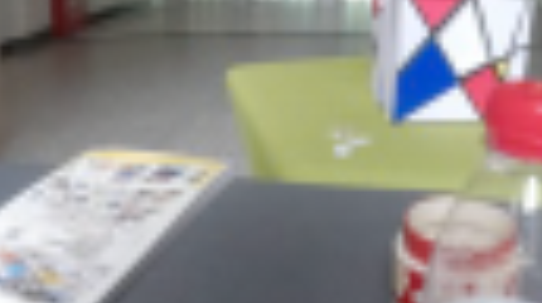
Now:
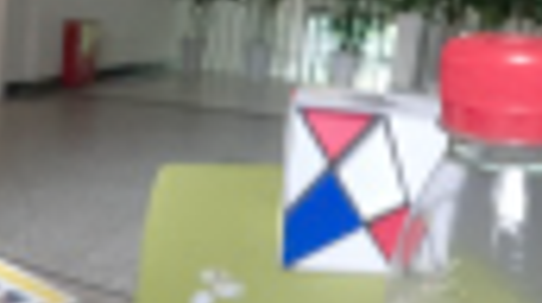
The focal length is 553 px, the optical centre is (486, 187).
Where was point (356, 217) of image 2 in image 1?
[452, 75]
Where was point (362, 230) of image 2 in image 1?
[457, 86]
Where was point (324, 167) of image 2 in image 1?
[427, 35]
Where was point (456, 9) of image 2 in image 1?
out of view
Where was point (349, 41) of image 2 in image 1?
out of view
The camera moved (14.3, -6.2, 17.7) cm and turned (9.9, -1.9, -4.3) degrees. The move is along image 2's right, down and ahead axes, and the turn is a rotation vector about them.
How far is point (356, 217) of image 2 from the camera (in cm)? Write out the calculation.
In image 1: (452, 75)
Lens distortion: small
With the camera's turn undone = (452, 75) rotated by (-9.9, 1.9, 4.3) degrees = (476, 171)
Disparity in x = 476 - 356 = 120 px
Pixels from centre = 476 - 486 = -10 px
Depth = (focal length * move right - pixels from centre * move ahead) / disparity = (553 * 14.3 - (-10) * 17.7) / 120 = (7907.9 - (-177)) / 120 = 8084.9 / 120 = 67.4 cm
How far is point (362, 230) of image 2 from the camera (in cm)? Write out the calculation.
In image 1: (457, 86)
Lens distortion: small
With the camera's turn undone = (457, 86) rotated by (-9.9, 1.9, 4.3) degrees = (480, 181)
Disparity in x = 480 - 362 = 118 px
Pixels from centre = 480 - 486 = -6 px
Depth = (focal length * move right - pixels from centre * move ahead) / disparity = (553 * 14.3 - (-6) * 17.7) / 118 = (7907.9 - (-106.2)) / 118 = 8014.1 / 118 = 67.9 cm
